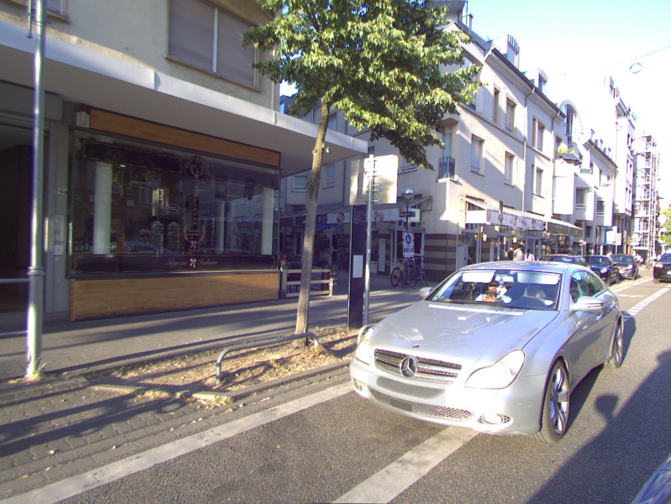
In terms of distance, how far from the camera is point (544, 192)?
26175 mm

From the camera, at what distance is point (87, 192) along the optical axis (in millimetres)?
16580

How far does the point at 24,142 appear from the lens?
8669 mm

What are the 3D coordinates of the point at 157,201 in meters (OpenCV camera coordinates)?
(-7.56, -2.07, 17.92)

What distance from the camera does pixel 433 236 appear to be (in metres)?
17.9

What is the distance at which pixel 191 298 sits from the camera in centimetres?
891

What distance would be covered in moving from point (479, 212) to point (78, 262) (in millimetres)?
15120

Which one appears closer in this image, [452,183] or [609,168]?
[452,183]

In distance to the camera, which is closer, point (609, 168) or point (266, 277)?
point (266, 277)

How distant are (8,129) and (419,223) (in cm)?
1500

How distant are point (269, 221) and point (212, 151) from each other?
2187mm

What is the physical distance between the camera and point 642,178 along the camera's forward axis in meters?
53.0

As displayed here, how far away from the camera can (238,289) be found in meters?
9.78

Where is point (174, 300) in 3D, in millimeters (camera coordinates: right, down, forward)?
(-3288, 955, 8653)

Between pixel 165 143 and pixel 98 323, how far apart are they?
3.49 meters

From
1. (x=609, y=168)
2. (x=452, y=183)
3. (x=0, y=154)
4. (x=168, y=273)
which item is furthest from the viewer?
(x=609, y=168)

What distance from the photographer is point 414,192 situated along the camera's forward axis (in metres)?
18.9

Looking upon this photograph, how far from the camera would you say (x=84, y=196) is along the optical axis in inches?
647

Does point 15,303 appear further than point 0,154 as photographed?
No

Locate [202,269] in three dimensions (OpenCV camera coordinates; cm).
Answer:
(-284, 35, 905)

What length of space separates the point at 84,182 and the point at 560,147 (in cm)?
2814

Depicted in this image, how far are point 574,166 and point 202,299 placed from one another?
27.5 metres

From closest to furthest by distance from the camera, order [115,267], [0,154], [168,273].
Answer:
[115,267]
[168,273]
[0,154]
